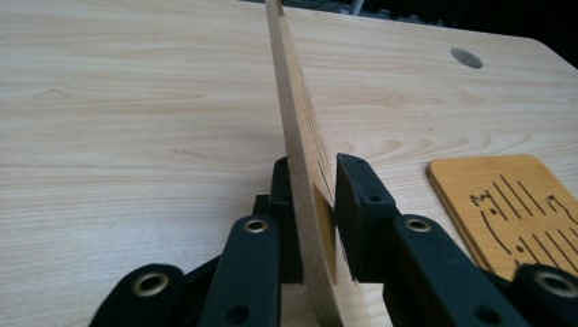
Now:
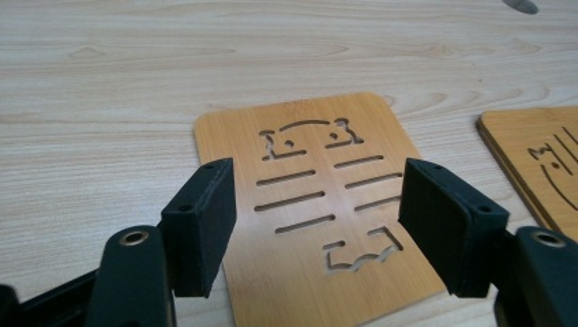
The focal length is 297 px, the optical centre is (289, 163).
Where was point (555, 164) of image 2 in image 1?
[493, 210]
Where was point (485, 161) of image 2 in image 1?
[433, 207]
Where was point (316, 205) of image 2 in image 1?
hidden
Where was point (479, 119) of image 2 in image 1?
[428, 166]
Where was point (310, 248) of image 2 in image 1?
hidden
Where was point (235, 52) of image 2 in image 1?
[203, 97]
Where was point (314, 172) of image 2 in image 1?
hidden
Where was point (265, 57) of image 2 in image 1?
[232, 103]
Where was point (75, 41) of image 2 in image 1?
[42, 82]
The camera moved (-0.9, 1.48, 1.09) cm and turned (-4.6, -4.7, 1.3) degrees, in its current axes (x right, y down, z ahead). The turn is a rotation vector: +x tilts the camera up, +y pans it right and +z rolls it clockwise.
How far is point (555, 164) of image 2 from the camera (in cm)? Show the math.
Same point in image 1: (493, 210)
Lens distortion: small
Without the rotation = (493, 210) rotated by (4.6, 4.7, -1.3) degrees = (530, 183)
Disparity in x = 530 − 555 = -25 px
Pixels from centre = 530 − 289 = 241 px
Depth = (focal length × move right − pixels from centre × move ahead) / disparity = (297 × (-0.9) − 241 × 1.09) / (-25) = (-267.3 − 262.69) / (-25) = -529.99 / (-25) = 21.2 cm
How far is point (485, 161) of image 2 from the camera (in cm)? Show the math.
Same point in image 1: (433, 207)
Lens distortion: small
Without the rotation = (433, 207) rotated by (4.6, 4.7, -1.3) degrees = (464, 181)
Disparity in x = 464 − 485 = -21 px
Pixels from centre = 464 − 289 = 175 px
Depth = (focal length × move right − pixels from centre × move ahead) / disparity = (297 × (-0.9) − 175 × 1.09) / (-21) = (-267.3 − 190.75) / (-21) = -458.05 / (-21) = 21.8 cm
